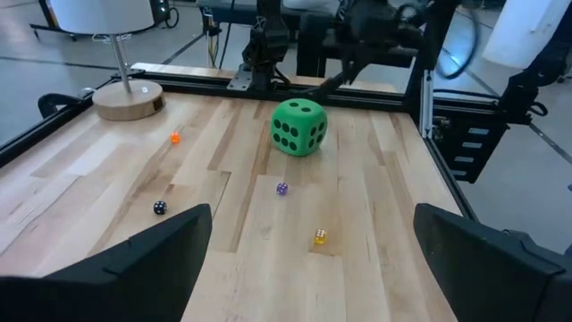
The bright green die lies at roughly 48.4 cm from the camera.
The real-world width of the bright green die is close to 9.9 cm.
